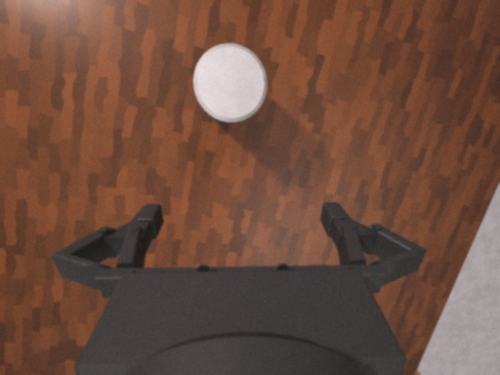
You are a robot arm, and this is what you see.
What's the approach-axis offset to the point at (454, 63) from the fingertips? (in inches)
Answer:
About 11.6 in
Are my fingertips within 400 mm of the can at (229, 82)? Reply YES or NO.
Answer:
YES
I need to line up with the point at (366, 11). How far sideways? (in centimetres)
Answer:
Right by 17.6 cm
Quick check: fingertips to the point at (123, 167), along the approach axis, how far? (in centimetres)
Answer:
About 20.0 cm
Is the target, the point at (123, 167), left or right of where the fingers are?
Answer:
Left
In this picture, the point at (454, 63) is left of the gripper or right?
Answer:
Right
